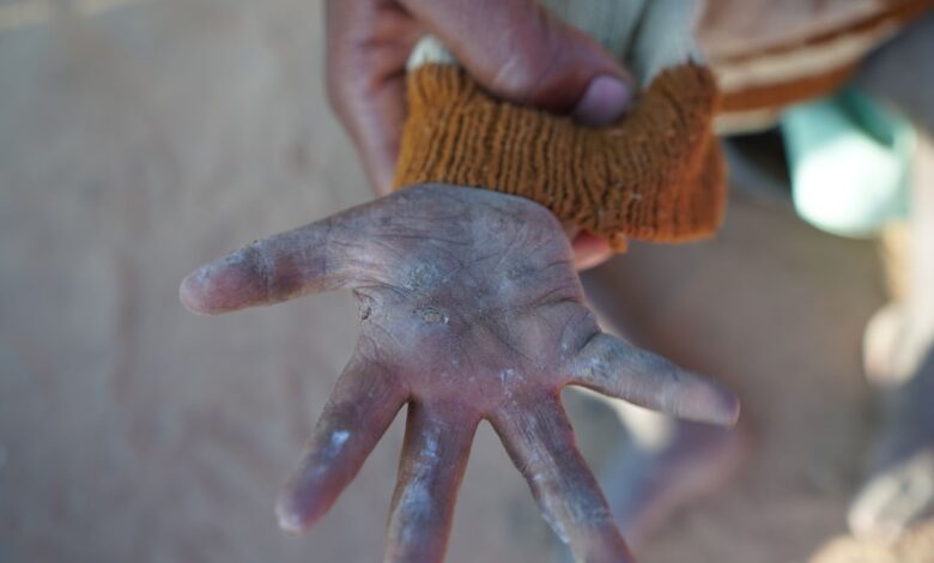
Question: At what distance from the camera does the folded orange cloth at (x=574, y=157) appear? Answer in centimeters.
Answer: 32.4

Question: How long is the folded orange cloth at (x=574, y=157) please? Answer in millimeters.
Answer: 90

